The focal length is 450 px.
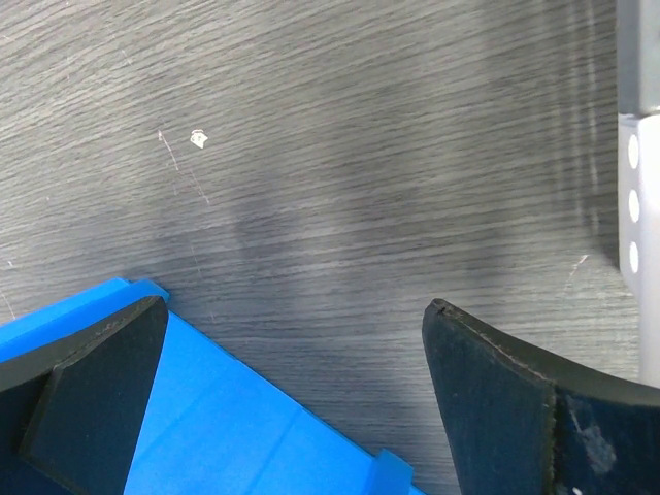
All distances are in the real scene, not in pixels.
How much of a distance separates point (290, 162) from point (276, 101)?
24 millimetres

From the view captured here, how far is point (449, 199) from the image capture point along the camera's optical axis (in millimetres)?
163

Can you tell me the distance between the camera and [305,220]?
0.597ft

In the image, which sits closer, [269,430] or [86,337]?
[86,337]

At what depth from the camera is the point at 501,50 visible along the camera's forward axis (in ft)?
0.48

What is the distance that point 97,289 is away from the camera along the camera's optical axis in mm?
188

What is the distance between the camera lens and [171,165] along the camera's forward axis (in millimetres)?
194

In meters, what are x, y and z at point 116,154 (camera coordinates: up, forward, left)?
(0.044, 0.202, 0.100)

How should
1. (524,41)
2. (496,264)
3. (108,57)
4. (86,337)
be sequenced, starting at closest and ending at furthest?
(86,337) < (524,41) < (496,264) < (108,57)

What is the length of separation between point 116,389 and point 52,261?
16.5cm

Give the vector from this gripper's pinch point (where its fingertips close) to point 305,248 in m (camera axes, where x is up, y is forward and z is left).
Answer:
(0.020, 0.037, -0.003)

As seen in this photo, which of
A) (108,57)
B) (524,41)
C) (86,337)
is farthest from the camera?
(108,57)

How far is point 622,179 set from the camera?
0.459 feet

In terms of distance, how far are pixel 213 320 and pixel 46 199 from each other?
0.365 ft

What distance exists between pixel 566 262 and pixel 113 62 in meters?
0.20

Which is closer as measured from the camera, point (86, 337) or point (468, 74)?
point (86, 337)

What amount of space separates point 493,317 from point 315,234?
75 mm

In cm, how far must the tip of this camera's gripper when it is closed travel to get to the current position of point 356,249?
4.3

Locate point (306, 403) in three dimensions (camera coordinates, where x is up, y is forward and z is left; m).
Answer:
(-0.073, 0.207, 0.011)

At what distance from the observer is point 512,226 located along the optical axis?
15.9cm

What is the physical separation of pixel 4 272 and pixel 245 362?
162 mm

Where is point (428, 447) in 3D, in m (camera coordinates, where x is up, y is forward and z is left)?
(-0.086, 0.193, -0.042)

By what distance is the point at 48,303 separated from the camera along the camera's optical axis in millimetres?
244

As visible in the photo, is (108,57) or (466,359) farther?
(108,57)

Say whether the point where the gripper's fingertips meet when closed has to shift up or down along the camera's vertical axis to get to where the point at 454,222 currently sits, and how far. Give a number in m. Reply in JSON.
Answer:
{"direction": "up", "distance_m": 0.029}

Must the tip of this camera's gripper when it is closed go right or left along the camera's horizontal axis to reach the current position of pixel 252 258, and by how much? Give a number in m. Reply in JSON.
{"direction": "left", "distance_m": 0.021}

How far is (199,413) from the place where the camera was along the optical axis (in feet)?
0.55
